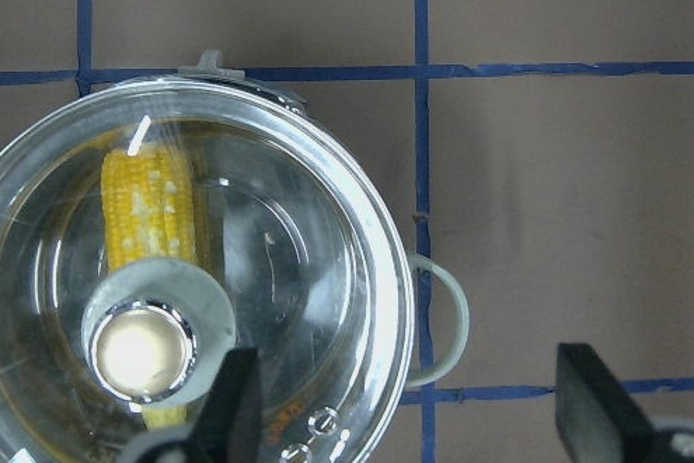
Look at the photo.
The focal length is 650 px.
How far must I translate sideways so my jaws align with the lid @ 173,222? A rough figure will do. left 12 centimeters
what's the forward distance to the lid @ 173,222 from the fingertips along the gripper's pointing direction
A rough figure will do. 22 centimeters
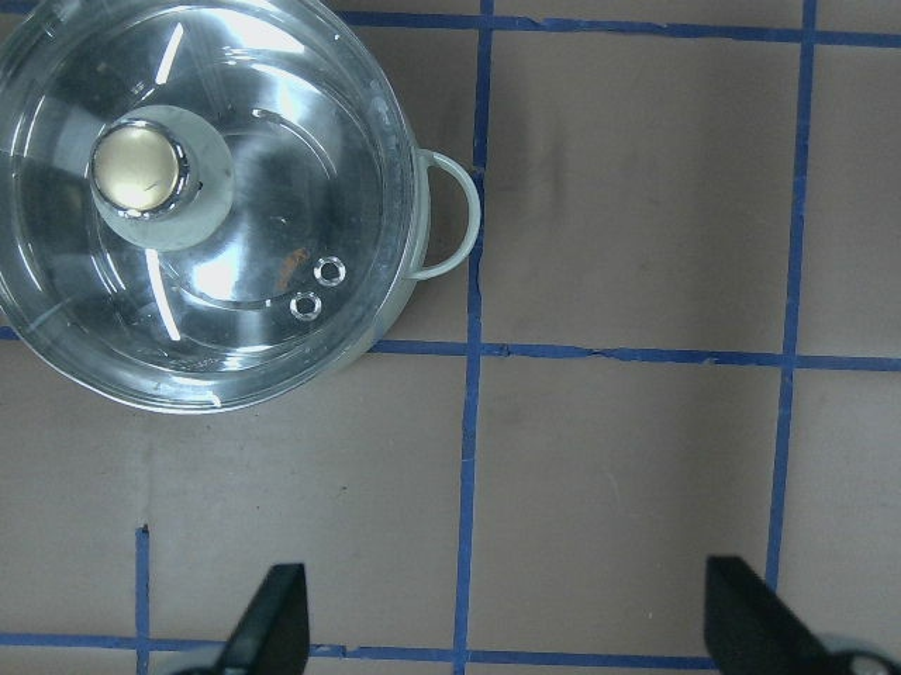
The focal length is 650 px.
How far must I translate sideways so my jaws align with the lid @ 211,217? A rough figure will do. left 13 centimeters
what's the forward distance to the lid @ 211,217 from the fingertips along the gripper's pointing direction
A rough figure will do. 17 centimeters
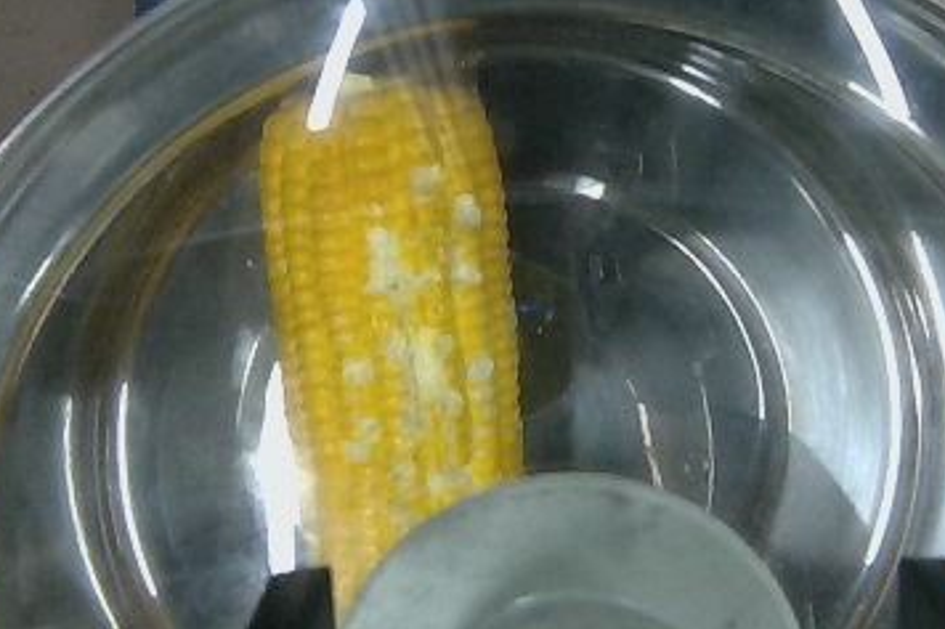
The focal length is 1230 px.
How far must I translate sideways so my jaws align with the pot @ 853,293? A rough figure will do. right 7 centimeters
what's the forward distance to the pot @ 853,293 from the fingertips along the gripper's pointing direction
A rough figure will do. 14 centimeters
